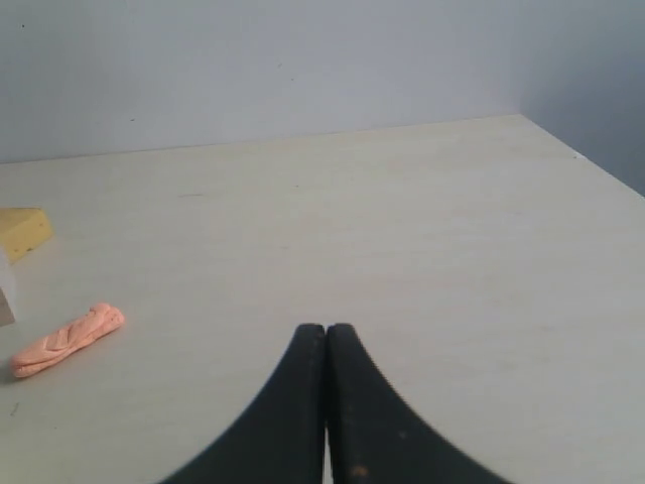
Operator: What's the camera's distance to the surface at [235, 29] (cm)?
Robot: 60 cm
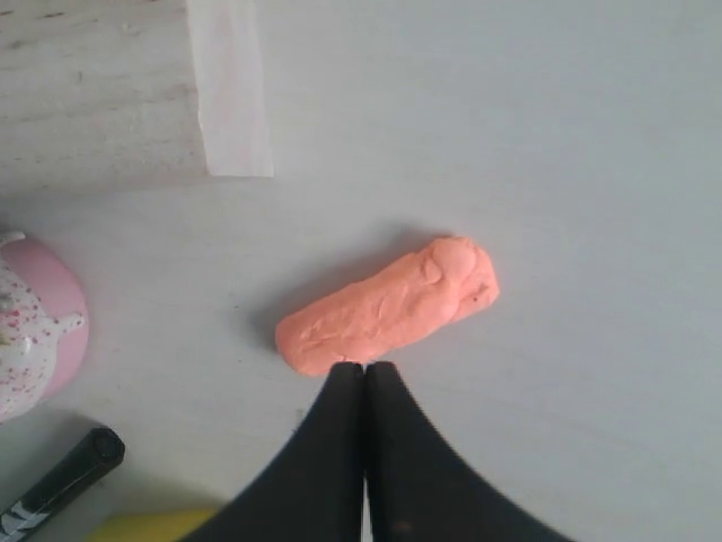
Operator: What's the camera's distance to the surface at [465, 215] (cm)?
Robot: 20 cm
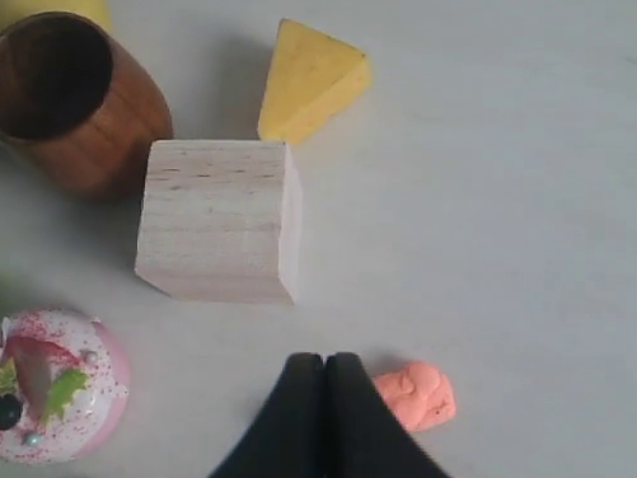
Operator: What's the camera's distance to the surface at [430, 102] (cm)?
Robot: 33 cm
